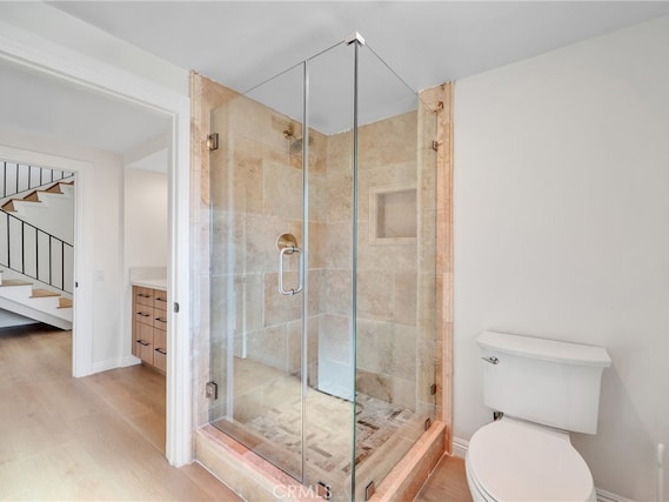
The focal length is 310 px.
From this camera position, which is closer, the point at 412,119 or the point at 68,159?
the point at 412,119

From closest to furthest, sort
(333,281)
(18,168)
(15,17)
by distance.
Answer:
(15,17) → (333,281) → (18,168)

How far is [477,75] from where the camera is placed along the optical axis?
1843 mm

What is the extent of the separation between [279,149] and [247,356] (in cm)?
144

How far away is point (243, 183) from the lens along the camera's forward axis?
81.0 inches

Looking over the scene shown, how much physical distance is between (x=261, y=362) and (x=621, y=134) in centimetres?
235

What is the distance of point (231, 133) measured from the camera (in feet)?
6.55

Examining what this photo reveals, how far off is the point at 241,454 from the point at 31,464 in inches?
49.5

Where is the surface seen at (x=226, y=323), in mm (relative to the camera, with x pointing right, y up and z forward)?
(-713, -480, 2015)

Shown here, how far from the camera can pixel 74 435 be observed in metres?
2.03

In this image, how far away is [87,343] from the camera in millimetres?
3082

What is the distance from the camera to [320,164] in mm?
2224

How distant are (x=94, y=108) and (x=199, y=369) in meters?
2.06

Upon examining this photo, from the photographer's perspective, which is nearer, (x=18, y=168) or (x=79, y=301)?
(x=79, y=301)

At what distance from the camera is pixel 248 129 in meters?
2.07

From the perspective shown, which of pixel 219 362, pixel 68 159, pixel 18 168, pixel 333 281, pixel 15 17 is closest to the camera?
pixel 15 17

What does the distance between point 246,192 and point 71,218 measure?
5.14m

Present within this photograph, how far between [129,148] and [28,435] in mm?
2570

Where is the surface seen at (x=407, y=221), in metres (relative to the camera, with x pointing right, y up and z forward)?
(0.51, 0.20, 2.16)

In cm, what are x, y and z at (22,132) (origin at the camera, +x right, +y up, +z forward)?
(-275, 105, 268)

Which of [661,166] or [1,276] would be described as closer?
[661,166]

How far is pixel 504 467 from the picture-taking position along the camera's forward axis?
1177 millimetres

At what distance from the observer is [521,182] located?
1.71 meters
